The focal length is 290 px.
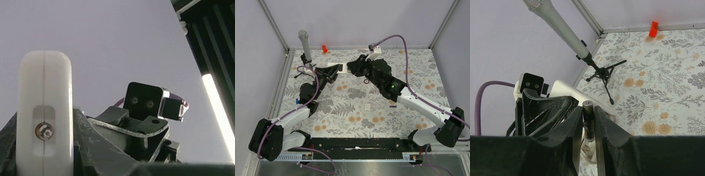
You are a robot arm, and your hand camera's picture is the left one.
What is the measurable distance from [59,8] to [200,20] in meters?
2.07

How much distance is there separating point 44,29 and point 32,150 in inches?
33.19

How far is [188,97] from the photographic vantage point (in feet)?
3.27

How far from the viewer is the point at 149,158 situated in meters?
0.26

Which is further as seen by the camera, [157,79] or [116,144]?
[157,79]

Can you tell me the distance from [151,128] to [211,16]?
8.396 feet

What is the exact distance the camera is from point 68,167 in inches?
3.07

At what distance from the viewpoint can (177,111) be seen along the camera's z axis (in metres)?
0.33

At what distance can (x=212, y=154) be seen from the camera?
0.99m

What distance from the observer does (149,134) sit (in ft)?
0.84

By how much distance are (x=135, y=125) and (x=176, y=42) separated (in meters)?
0.78

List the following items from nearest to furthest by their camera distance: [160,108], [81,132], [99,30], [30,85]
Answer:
1. [30,85]
2. [81,132]
3. [160,108]
4. [99,30]

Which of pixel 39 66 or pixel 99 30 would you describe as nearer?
pixel 39 66

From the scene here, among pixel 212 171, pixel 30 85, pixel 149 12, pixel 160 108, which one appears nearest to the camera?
pixel 212 171

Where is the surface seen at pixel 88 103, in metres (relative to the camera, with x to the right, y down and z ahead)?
(-0.092, 0.048, 0.881)

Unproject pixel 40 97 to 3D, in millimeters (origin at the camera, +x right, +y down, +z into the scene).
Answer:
(-22, 3, 81)

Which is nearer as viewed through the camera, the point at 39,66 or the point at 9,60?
the point at 39,66

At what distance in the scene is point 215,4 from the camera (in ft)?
8.17

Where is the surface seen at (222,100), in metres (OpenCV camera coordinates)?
(0.891, 0.103, 2.749)

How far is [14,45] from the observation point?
2.720 feet

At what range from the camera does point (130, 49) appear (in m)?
0.95

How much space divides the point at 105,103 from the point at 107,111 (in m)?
0.61

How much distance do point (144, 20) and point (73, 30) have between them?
24.7 centimetres
